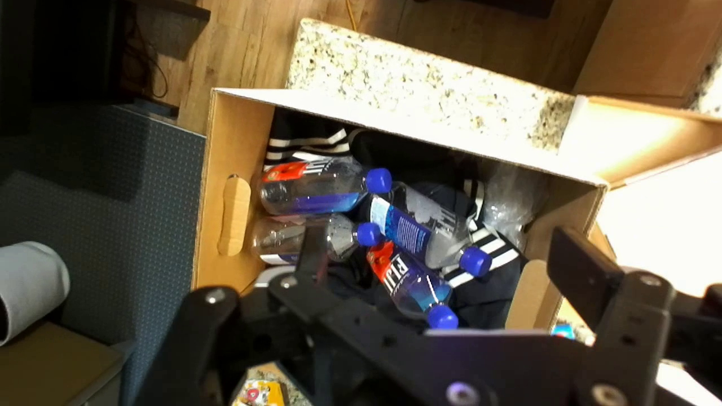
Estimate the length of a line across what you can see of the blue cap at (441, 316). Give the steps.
Actual size ≈ 3.3 cm
Edges: (427, 316), (457, 316)
Size in the image = 457 - 427 = 30 px
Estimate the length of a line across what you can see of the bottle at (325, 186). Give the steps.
Actual size ≈ 6.8 cm
Edges: (323, 159), (327, 212)
Size in the image = √((327 - 323)² + (212 - 159)²) = 53 px
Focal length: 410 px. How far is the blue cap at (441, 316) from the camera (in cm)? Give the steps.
Distance from the camera = focal length × actual size / size in the image = 410 × 3.3 / 30 = 45.1 cm
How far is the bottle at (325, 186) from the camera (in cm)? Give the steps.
Distance from the camera = focal length × actual size / size in the image = 410 × 6.8 / 53 = 52.6 cm
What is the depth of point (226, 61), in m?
1.592
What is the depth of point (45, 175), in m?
1.977
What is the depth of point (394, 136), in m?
0.535
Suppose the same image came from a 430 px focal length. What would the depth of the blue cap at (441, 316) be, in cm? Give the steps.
Distance from the camera = focal length × actual size / size in the image = 430 × 3.3 / 30 = 47.3 cm
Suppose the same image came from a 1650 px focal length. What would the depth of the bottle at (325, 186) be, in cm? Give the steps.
Distance from the camera = focal length × actual size / size in the image = 1650 × 6.8 / 53 = 211.7 cm
